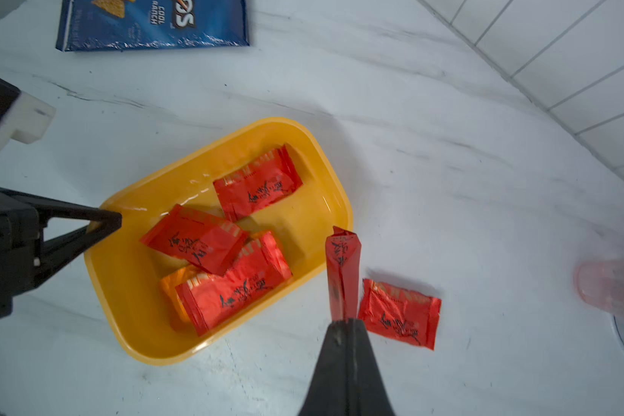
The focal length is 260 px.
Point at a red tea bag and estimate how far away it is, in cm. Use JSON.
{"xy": [254, 187], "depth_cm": 29.7}
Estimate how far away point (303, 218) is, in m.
0.323
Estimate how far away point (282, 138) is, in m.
0.304
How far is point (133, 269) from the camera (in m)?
0.276
